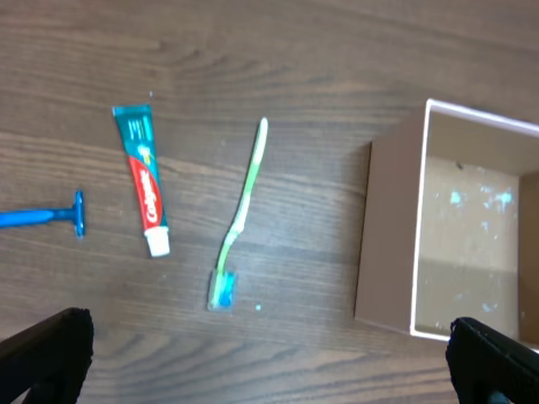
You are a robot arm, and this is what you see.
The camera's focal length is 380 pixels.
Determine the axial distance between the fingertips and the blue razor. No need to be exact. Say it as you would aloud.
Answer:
Twenty centimetres.
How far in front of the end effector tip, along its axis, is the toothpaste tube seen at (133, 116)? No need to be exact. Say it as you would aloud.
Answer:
Twenty-eight centimetres.
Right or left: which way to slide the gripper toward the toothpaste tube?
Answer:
Left.
